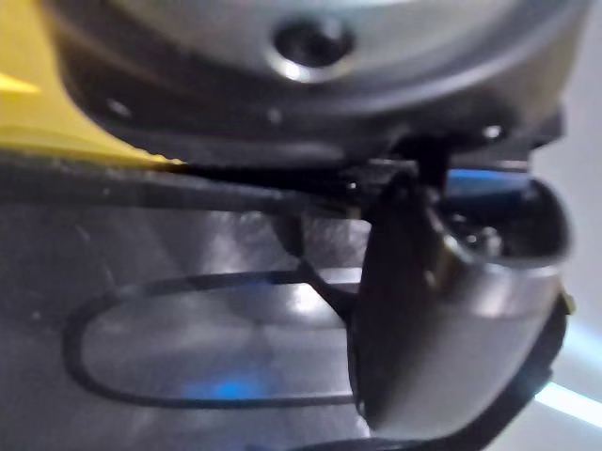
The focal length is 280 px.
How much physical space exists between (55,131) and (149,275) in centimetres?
4.3

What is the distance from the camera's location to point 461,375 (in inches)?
2.12

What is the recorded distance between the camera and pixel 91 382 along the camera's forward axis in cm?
8.8

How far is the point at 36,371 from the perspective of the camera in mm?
81

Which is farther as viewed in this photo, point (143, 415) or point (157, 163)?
point (143, 415)

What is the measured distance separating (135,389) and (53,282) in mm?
43

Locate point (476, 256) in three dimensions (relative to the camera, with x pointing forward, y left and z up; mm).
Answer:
(43, -25, -2)

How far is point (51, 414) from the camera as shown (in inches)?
3.38

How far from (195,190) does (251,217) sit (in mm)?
18

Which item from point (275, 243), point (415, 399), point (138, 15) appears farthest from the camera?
point (275, 243)

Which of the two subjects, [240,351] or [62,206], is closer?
[62,206]

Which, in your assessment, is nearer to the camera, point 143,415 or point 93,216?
point 93,216

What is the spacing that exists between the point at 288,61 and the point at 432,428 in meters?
0.082

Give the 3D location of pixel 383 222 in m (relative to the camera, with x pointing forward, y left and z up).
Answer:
(0.063, -0.016, 0.005)

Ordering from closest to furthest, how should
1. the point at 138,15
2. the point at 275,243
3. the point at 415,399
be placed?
the point at 138,15
the point at 415,399
the point at 275,243

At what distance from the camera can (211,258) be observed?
85 mm

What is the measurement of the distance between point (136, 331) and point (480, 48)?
10.8cm

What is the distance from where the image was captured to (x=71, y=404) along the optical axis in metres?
0.087

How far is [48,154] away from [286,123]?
0.066 metres

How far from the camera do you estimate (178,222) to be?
0.078m

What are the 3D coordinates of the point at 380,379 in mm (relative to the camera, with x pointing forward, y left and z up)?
(66, -15, -32)

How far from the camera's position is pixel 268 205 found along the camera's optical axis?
0.075 metres

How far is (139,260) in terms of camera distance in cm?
8.1
